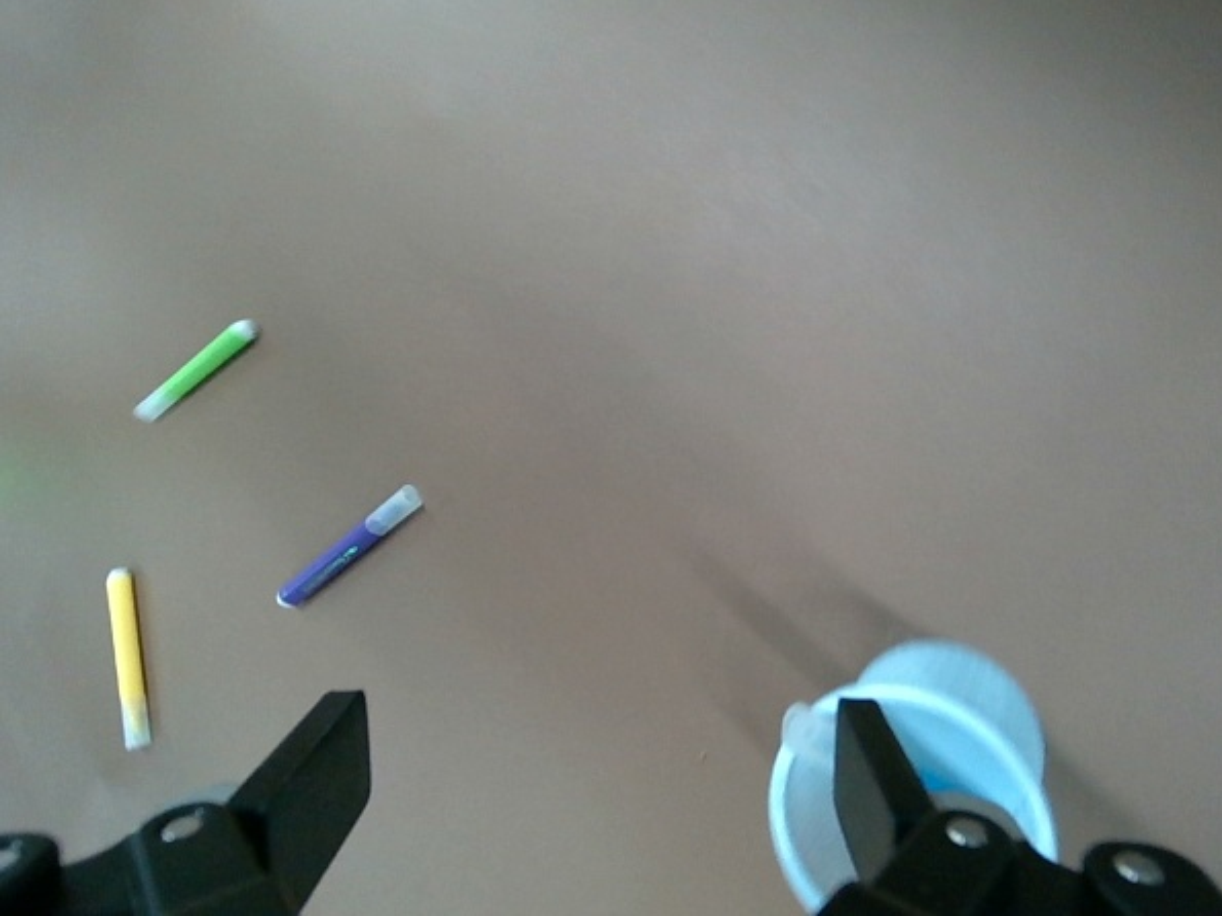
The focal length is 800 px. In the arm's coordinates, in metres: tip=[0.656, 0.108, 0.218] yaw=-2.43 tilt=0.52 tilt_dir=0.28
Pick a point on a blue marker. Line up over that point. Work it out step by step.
Blue marker: at (403, 504)
Going straight down, the gripper lands at: (855, 595)
Gap right in the picture ≈ -0.266 m
Gap up in the picture ≈ 0.045 m
Picture right, in the arm's axes = (cos(yaw), sin(yaw)) = (cos(-2.43), sin(-2.43)) = (-0.757, -0.653)
Picture up, in the arm's axes = (-sin(yaw), cos(yaw)) = (0.653, -0.757)
Move = gap right * picture right + gap up * picture up = -0.266 * (-0.757, -0.653) + 0.045 * (0.653, -0.757) = (0.231, 0.140) m
New position = tip + move = (0.656, 0.108) + (0.231, 0.140) = (0.887, 0.248) m
Length of the move = sqrt(0.231^2 + 0.140^2) = 0.270 m
Lined up to begin with (within 0.02 m)? 0.270 >= 0.02, so no
